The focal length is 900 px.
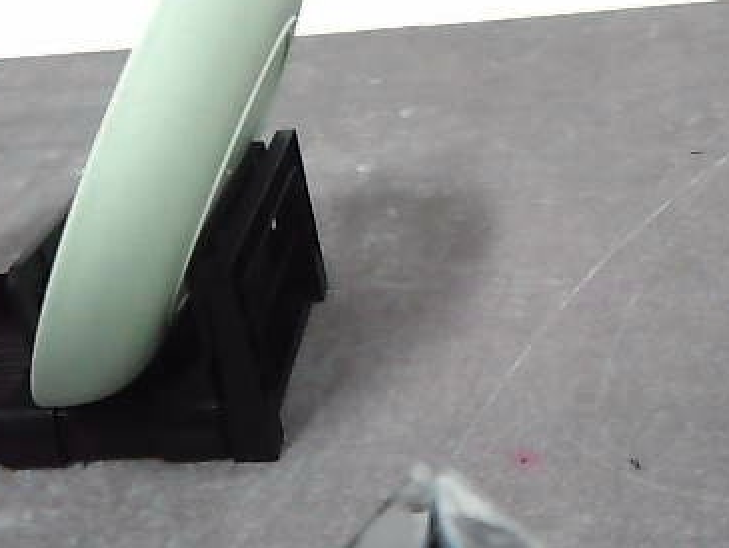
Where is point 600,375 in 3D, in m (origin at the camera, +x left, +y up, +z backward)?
(-0.090, -0.038, -0.337)

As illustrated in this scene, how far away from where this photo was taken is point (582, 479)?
0.292m

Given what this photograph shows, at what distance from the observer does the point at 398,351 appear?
37.2 cm

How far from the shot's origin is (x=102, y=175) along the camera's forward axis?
236 mm

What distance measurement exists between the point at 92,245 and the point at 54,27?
63.7 cm

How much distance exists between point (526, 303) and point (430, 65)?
330 millimetres

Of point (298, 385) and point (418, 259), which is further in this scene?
point (418, 259)

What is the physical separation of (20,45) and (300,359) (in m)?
0.576

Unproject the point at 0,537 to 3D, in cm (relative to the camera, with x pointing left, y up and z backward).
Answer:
(12.2, -8.9, -31.2)

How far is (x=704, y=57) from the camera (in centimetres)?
60.7

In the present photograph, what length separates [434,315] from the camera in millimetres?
390

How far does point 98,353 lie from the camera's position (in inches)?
10.81

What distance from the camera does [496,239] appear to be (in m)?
0.440

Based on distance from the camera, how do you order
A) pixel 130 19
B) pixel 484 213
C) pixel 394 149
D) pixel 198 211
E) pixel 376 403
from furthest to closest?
pixel 130 19
pixel 394 149
pixel 484 213
pixel 376 403
pixel 198 211

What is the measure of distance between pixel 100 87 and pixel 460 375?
1.596 feet

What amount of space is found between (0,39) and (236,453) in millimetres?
630

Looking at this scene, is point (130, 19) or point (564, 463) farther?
point (130, 19)

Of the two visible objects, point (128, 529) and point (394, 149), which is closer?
point (128, 529)

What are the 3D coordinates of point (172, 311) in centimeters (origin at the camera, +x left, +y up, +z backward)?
(6.0, -1.2, -28.8)

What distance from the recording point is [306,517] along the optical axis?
0.298m

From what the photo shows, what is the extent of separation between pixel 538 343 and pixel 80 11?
594mm

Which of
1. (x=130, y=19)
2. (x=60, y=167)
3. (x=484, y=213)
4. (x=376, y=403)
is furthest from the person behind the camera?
(x=130, y=19)

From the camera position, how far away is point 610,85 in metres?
0.591
